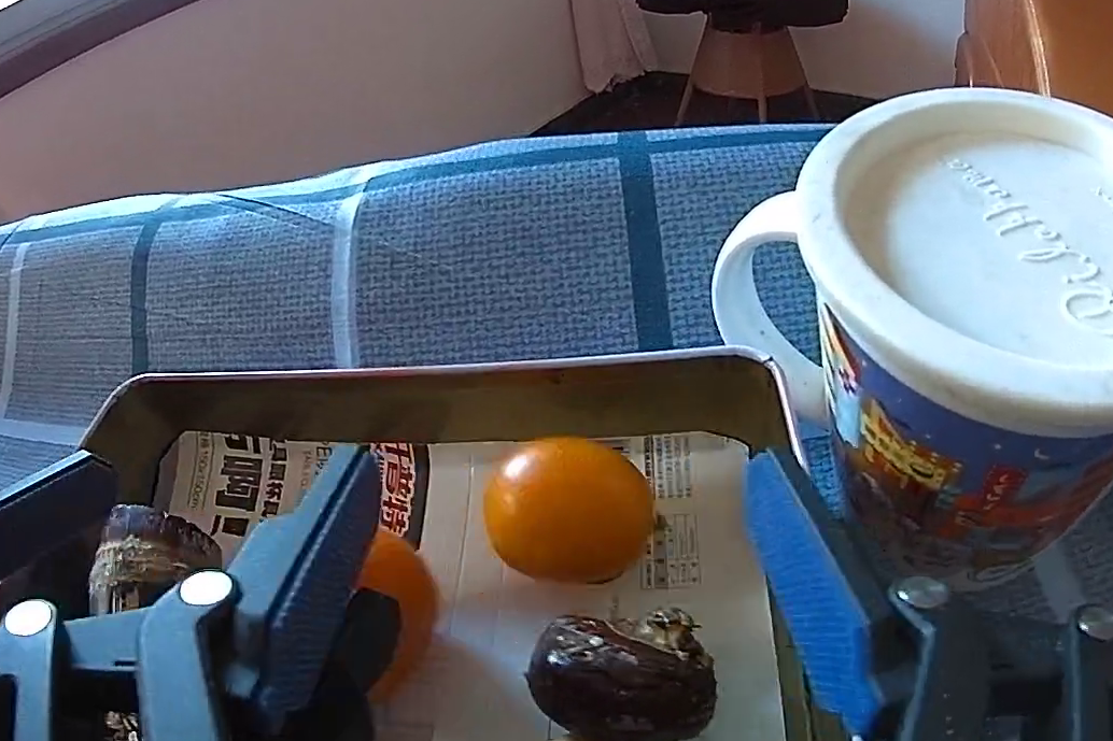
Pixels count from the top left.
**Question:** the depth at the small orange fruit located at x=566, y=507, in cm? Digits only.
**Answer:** 14.6

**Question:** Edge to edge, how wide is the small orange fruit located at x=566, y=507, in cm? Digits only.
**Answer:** 4.1

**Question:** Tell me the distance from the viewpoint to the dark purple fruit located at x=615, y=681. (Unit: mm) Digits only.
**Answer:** 108

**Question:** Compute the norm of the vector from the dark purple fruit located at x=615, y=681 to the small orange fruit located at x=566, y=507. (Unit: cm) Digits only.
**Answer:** 4.6

